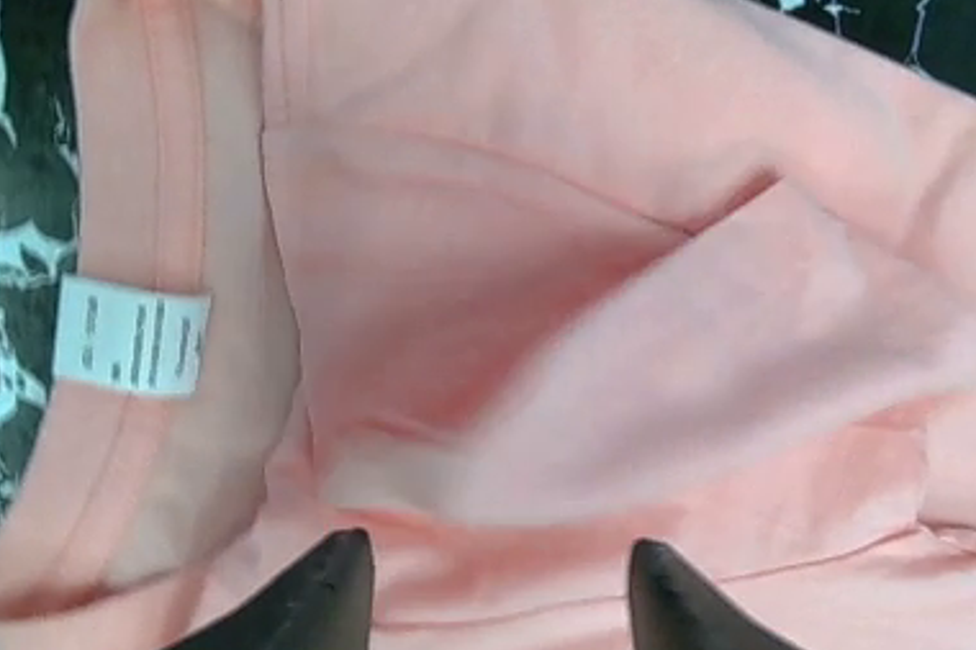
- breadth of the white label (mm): 33
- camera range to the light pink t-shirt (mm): 271
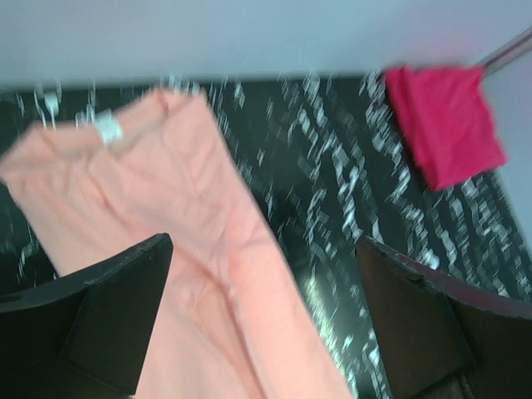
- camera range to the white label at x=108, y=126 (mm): 393
